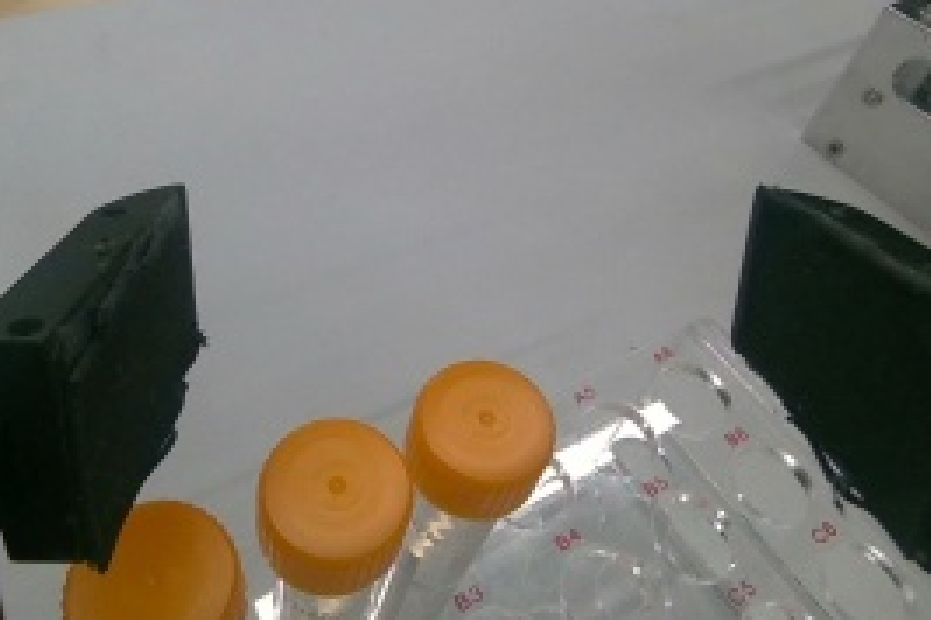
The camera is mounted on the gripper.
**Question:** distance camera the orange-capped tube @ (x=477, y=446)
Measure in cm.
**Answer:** I'd estimate 11 cm.

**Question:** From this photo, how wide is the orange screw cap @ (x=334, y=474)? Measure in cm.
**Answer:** My estimate is 2 cm.

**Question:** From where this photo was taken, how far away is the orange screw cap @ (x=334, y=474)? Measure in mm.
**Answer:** The camera is 101 mm from the orange screw cap @ (x=334, y=474).

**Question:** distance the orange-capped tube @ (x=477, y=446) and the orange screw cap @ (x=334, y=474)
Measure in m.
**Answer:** Roughly 0.02 m in a straight line.

